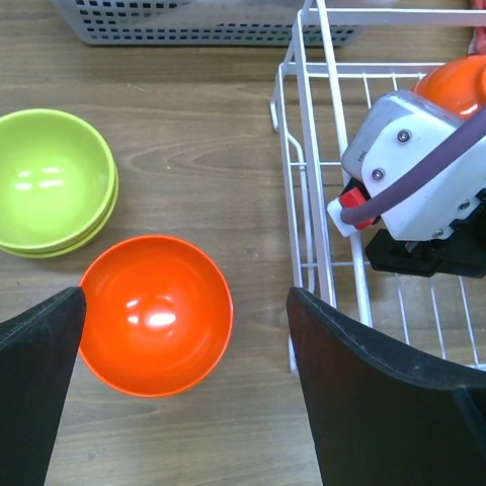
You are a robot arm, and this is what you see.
[request] What distance lies between the lime bowl near (33,177) and the tips of the gripper?
[A] 220 millimetres [B] 109 millimetres [C] 446 millimetres
[reply] A
[request] How far would the fingers have to move in a straight line to touch the glossy red-orange round bowl near (160,304)?
[A] 317 millimetres [B] 164 millimetres
[reply] B
[request] What's the fingertip-to-target distance if the target is the dish rack near (466,321)?
[A] 152 millimetres [B] 316 millimetres
[reply] B
